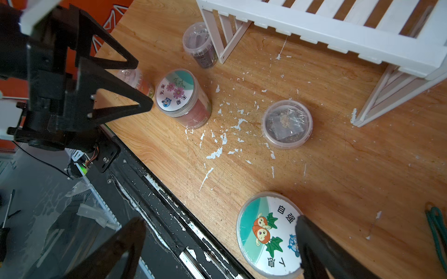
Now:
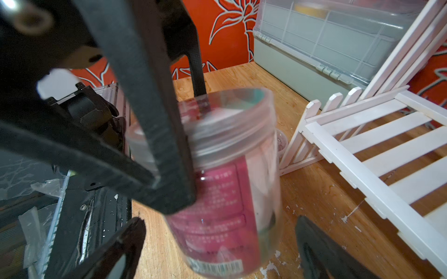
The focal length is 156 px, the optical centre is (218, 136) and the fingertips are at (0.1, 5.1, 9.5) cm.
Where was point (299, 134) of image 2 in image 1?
[208, 13]
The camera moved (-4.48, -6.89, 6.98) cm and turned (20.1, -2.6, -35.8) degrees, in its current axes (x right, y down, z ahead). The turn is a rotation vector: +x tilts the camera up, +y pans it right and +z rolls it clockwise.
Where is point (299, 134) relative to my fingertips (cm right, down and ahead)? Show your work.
Match in image 1: (208, 13)
Lens distortion: small, but non-square pixels can throw off triangulation
Depth ≈ 24.1 cm
Right of the camera = (x - centre x) · depth / focal length = (299 - 218) · 24.1 / 156 = 12.5 cm
Down from the camera = (y - centre y) · depth / focal length = (134 - 136) · 24.1 / 156 = -0.3 cm
From the fingertips = (right, down, depth) - fingertips = (12.5, -0.3, 24.1) - (0.1, 5.1, 9.5) = (12.4, -5.4, 14.6) cm
Between the fingers? no
